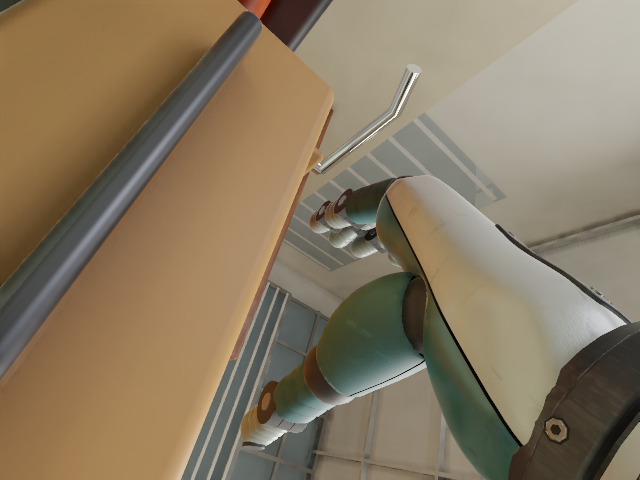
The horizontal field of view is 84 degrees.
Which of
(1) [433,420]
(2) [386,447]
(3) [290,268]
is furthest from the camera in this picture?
(3) [290,268]

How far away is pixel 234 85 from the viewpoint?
0.251 feet

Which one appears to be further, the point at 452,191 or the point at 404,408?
the point at 404,408

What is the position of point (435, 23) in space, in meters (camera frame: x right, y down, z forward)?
(0.487, -0.913, 1.494)

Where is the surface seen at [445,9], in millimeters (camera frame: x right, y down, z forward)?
(512, -941, 1445)

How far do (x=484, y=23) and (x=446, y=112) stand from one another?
48.9 cm

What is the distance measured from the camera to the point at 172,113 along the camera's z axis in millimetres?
51

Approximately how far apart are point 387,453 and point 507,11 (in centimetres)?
272.5

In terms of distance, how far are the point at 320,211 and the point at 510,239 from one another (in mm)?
122

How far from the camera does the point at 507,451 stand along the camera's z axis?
0.066 meters

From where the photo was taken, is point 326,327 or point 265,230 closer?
point 265,230

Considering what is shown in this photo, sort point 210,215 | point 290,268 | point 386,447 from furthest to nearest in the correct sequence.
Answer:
point 290,268 > point 386,447 > point 210,215

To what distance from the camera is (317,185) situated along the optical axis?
246.7 cm

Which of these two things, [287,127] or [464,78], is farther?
[464,78]

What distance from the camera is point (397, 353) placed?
97mm

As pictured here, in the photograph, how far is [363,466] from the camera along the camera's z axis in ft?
8.582

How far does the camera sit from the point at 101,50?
0.060 metres

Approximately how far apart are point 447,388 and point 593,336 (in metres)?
0.030

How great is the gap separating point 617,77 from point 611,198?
78.6 centimetres

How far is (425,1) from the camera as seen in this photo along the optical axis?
4.727 ft

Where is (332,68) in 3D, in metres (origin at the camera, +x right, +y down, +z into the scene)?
(0.062, -0.855, 1.766)

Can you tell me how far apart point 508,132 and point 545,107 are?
19.8cm

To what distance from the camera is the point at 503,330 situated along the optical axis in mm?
72
